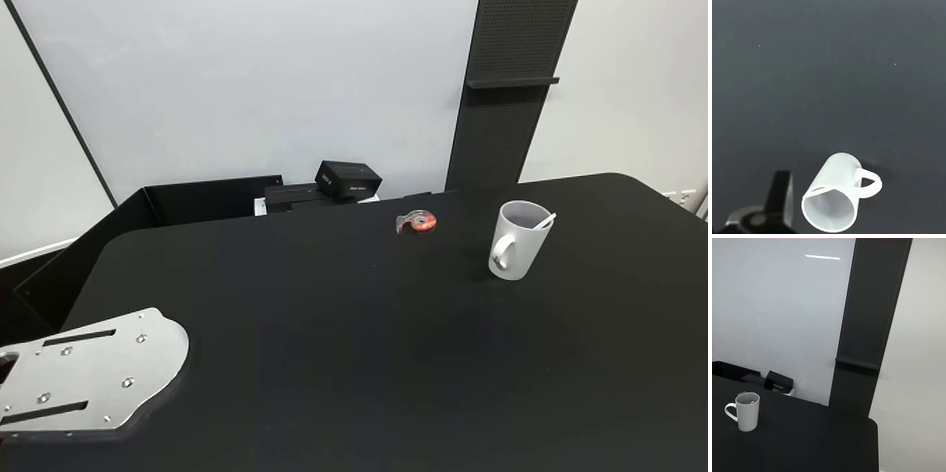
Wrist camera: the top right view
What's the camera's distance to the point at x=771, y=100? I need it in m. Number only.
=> 0.649
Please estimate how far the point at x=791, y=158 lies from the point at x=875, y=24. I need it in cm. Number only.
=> 28.3
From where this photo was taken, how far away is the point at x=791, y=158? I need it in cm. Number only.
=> 68.3
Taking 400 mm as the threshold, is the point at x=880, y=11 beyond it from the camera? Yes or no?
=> yes
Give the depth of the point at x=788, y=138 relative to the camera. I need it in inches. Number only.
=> 26.3
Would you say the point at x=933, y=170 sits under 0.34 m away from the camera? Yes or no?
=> no
